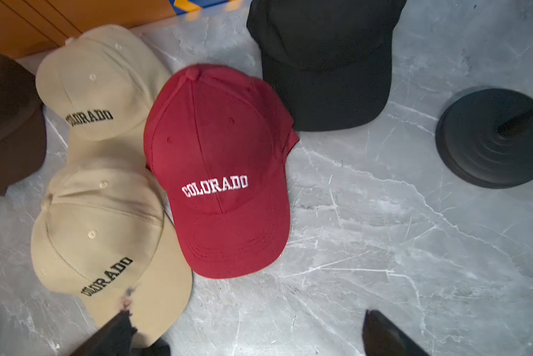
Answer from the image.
To crop away whatever lies beyond the red cap @ x=220, y=138, on the side opposite the beige cap @ x=106, y=251, which edge of the image would you trim, right or left?
Right
After a horizontal flip of the picture, would the red cap @ x=220, y=138 sit further to the left or right than the beige cap @ x=106, y=251?
Left
